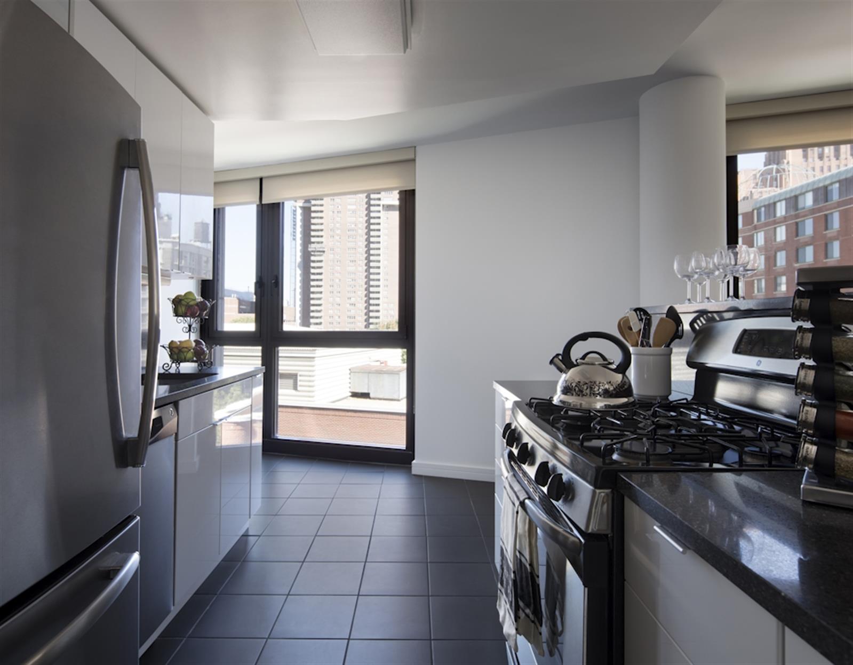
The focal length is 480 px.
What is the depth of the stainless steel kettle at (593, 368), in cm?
135.2
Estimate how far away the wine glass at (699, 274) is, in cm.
191.4
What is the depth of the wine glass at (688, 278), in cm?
196.8
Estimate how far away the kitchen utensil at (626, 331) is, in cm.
182.1
